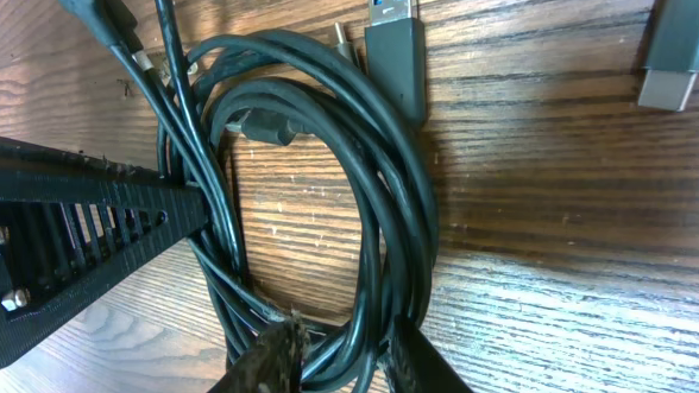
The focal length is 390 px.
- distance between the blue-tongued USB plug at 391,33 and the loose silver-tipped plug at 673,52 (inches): 2.4
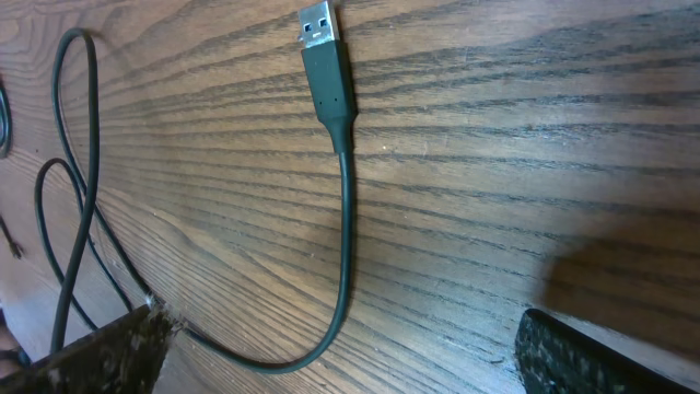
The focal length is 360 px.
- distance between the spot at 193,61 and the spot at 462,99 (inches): 5.3
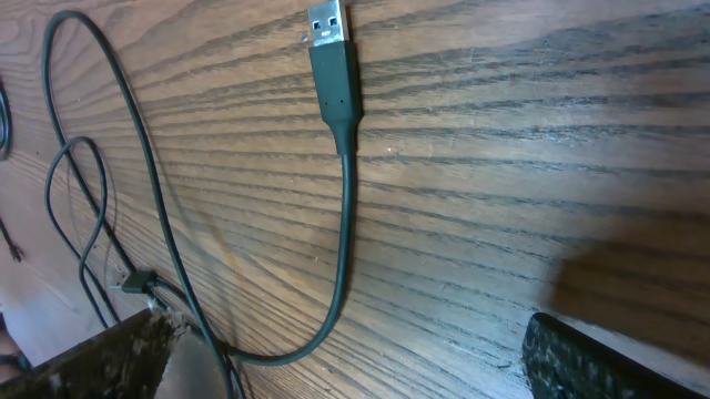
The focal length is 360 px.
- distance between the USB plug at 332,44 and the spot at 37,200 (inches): 17.0
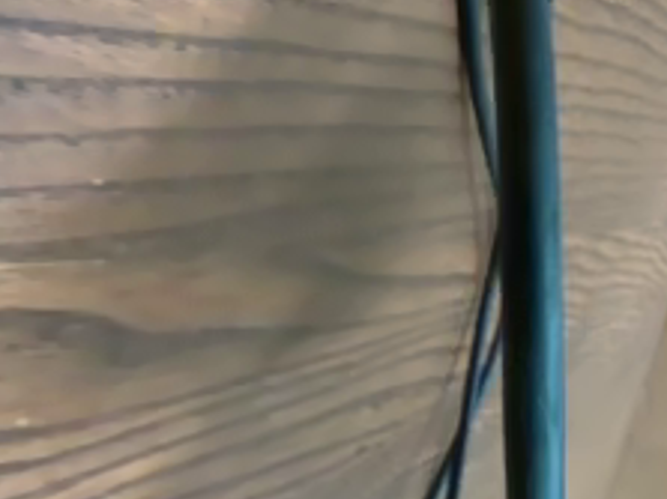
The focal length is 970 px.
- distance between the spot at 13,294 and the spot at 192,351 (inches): 1.6
